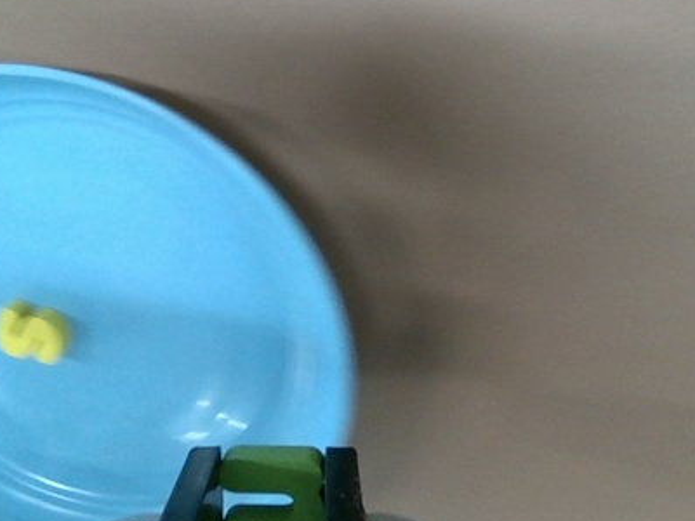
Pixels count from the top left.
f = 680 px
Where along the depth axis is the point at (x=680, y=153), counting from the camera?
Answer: About 19.9 cm
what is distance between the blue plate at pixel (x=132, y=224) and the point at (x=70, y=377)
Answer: About 6.9 cm
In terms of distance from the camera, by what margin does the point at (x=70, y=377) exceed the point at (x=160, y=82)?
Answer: About 4.2 cm
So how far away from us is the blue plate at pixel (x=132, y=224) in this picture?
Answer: About 21.6 cm
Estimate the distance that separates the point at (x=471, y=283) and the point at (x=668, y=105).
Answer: About 7.8 cm
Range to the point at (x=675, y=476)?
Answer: About 24.6 cm
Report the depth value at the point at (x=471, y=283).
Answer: About 22.1 cm
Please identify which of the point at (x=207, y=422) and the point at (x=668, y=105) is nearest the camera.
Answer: The point at (x=668, y=105)
